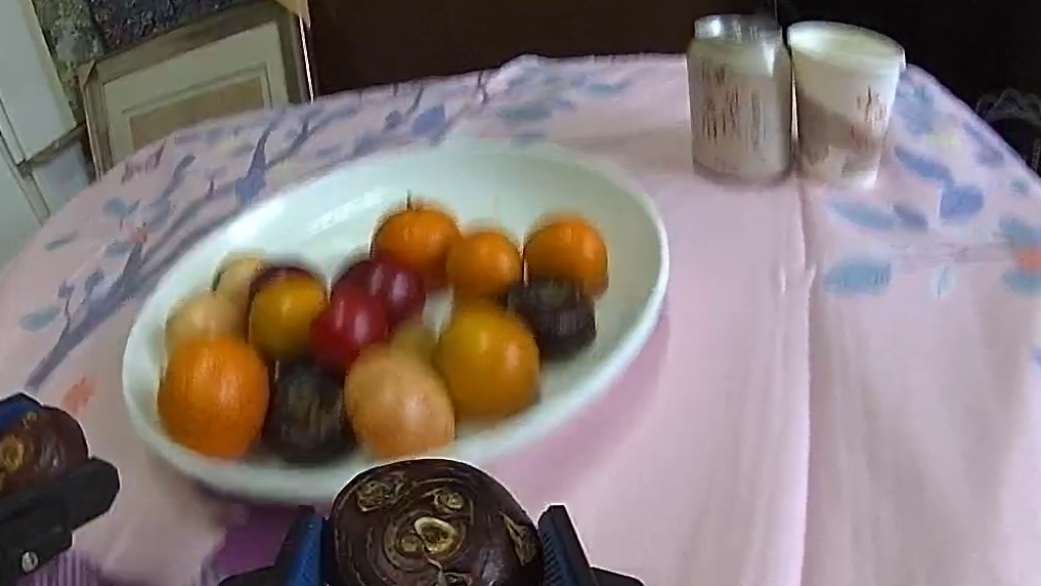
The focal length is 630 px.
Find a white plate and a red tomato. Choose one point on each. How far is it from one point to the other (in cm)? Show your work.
White plate: pixel (318, 221), depth ≈ 37.5 cm
Red tomato: pixel (353, 319), depth ≈ 23.1 cm
Offset in the image plane ≈ 8.1 cm
Depth offset = 37.5 - 23.1 = 14.4 cm
Straight-line distance = sqrt(offset in the image plane^2 + depth offset^2) = sqrt(8.1^2 + 14.4^2) = 16.5 cm
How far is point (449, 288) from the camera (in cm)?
28.2
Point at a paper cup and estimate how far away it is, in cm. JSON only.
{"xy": [848, 69], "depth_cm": 25.6}
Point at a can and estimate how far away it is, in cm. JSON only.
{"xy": [739, 74], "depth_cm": 29.5}
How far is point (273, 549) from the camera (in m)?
0.222
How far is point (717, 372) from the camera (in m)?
0.236
